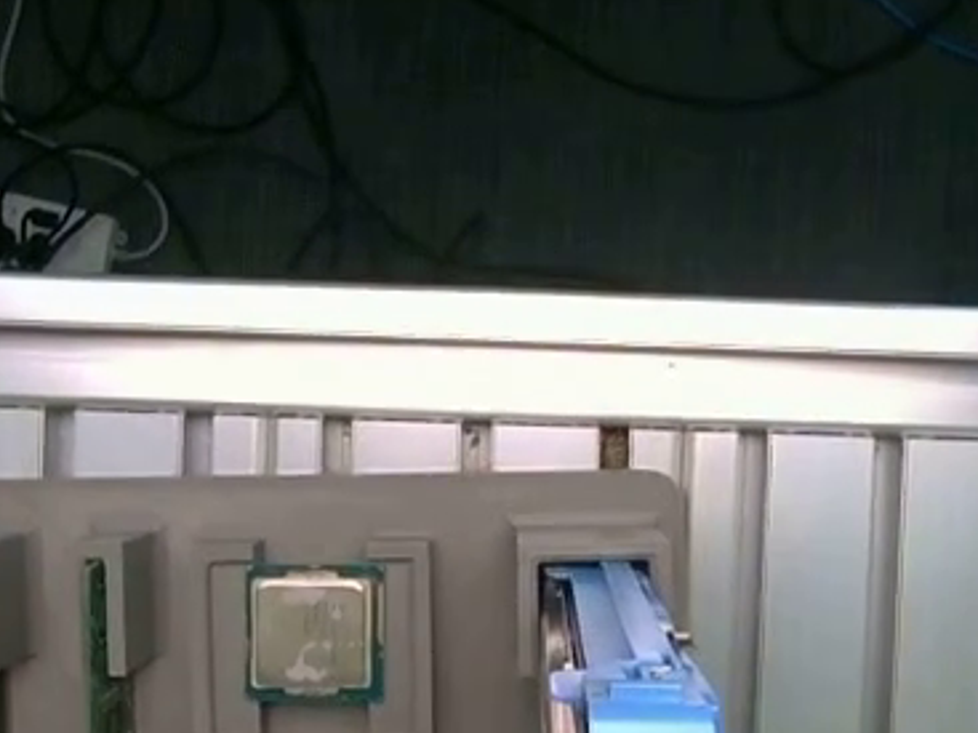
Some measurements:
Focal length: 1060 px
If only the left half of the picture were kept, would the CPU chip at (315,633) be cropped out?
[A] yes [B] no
B
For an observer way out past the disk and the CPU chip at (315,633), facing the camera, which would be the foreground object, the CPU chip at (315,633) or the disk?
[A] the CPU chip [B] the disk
A
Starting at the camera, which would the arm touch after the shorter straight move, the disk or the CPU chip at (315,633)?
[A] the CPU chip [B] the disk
B
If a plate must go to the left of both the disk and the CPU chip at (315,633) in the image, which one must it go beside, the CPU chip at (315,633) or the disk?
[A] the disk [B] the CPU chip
B
